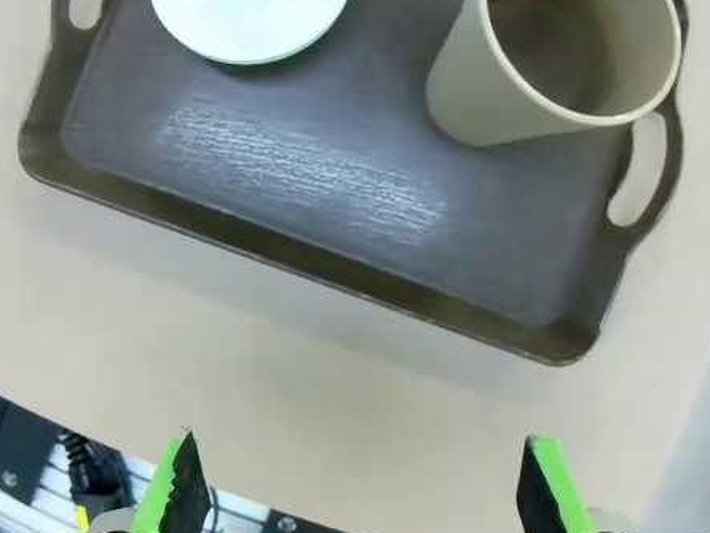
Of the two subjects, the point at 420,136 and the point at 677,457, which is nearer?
the point at 420,136

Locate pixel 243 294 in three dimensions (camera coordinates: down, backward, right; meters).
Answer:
(0.017, -0.358, -0.070)

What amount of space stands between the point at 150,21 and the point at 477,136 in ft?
0.708

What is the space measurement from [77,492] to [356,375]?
0.307 metres

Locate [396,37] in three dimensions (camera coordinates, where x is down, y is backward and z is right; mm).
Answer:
(-144, -344, 26)

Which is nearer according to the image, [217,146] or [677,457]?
[217,146]

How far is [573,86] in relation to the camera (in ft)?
1.161

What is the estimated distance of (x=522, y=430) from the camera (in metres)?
0.379

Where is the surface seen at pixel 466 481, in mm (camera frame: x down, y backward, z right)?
(149, -380, 78)

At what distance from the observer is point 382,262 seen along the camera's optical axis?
356 millimetres

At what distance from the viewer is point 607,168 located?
0.362 metres

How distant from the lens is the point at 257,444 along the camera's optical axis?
14.45 inches

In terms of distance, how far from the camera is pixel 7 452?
484mm

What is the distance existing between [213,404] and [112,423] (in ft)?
0.242

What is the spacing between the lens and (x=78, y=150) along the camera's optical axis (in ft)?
1.102

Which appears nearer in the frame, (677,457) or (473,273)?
(473,273)

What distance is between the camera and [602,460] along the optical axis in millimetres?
386

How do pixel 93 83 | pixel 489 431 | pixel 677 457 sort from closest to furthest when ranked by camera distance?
pixel 93 83 < pixel 489 431 < pixel 677 457

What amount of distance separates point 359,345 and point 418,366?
0.135 feet

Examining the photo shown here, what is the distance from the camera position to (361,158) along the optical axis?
0.349 metres

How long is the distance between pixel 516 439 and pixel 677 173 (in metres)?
0.211

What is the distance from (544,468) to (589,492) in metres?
0.327

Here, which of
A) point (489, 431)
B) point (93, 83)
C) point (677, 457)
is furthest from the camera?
point (677, 457)
